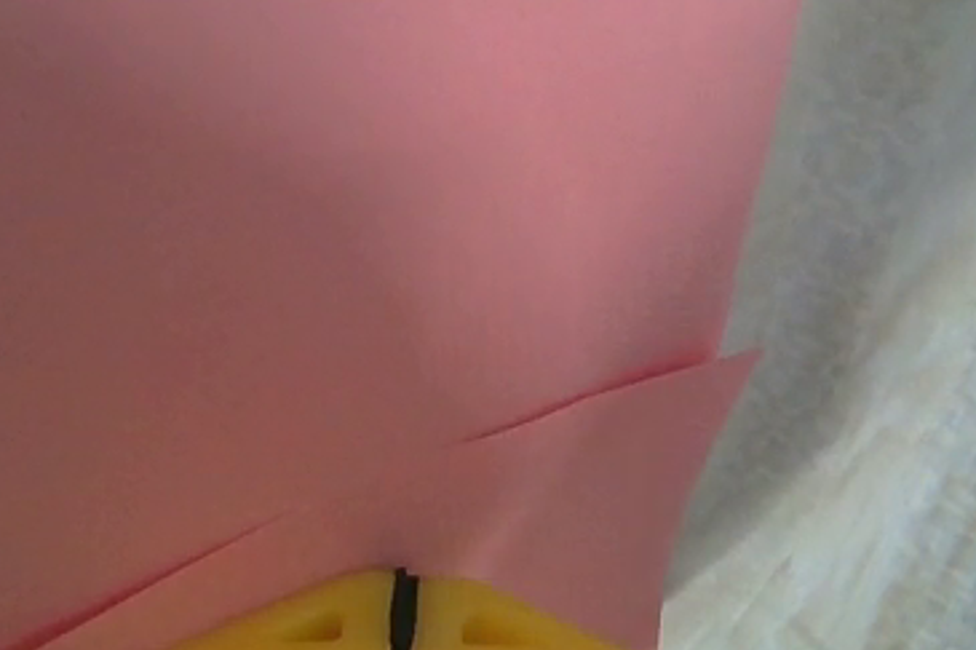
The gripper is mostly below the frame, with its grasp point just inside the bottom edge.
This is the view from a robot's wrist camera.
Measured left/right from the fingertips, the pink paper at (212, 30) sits 11 millimetres to the left.
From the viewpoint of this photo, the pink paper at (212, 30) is 61 millimetres away.
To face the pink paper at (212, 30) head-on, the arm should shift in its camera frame up.
